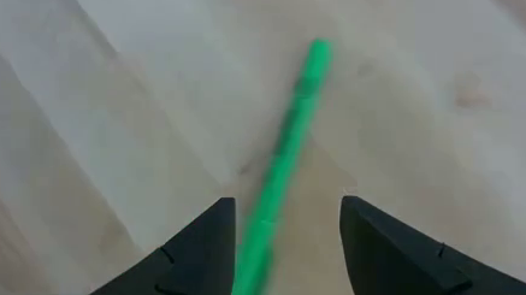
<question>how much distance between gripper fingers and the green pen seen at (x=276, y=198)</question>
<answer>49 millimetres</answer>
